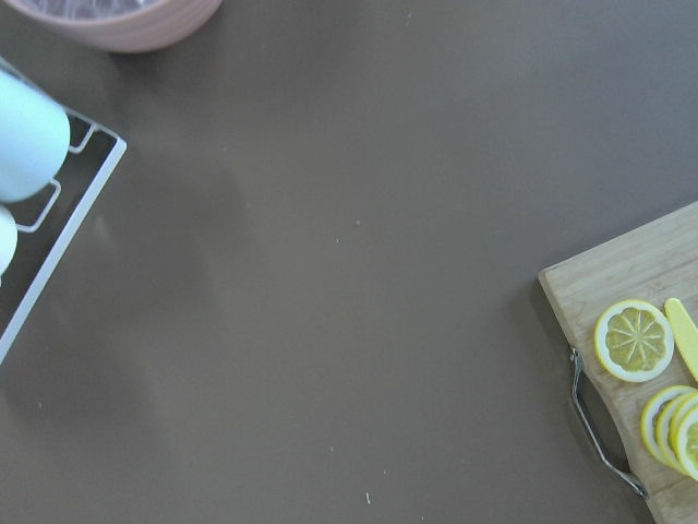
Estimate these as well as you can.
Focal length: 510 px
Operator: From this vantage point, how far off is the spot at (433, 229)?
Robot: Looks like 406 millimeters.
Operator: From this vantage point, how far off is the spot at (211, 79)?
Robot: Looks like 432 millimeters.
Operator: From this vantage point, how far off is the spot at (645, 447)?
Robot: Looks like 361 millimeters.
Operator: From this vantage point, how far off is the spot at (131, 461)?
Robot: Looks like 384 millimeters.
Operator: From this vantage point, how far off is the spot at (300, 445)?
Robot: Looks like 382 millimeters.
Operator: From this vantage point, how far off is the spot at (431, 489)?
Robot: Looks like 375 millimeters.
